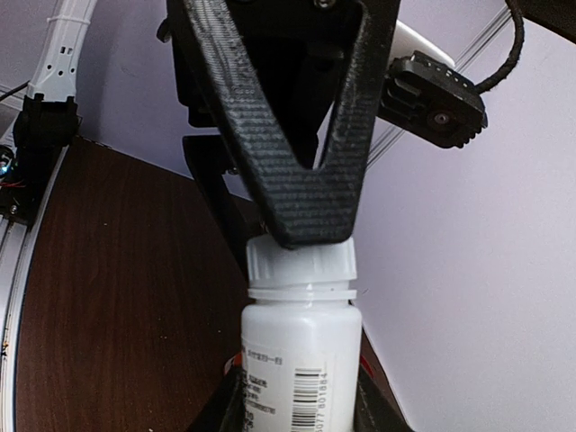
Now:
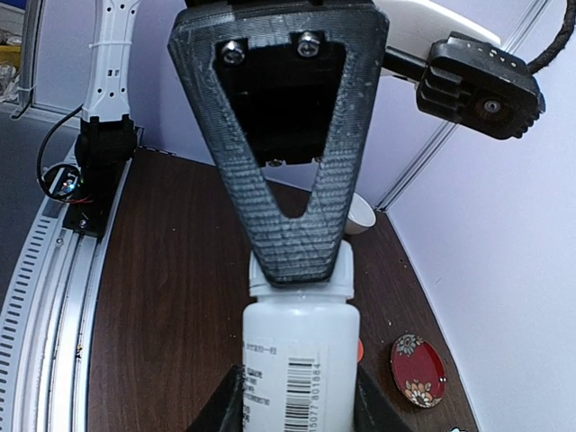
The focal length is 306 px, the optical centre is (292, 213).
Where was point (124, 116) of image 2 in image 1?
[69, 98]
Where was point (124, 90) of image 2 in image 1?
[74, 71]
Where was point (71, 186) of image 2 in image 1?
[4, 169]
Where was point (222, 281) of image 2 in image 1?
[153, 280]
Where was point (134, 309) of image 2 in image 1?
[63, 304]
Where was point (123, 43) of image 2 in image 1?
[82, 22]
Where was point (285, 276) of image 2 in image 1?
moved
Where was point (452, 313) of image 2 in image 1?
[379, 323]
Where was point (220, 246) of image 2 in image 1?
[151, 244]
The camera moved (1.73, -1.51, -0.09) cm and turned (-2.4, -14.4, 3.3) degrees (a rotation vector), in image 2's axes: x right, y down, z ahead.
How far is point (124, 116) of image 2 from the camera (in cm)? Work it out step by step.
In image 1: (69, 98)
Lens distortion: too large to triangulate
Depth ~ 36.2 cm
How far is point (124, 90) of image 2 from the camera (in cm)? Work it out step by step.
In image 1: (74, 71)
Lens distortion: too large to triangulate
Depth ~ 34.9 cm
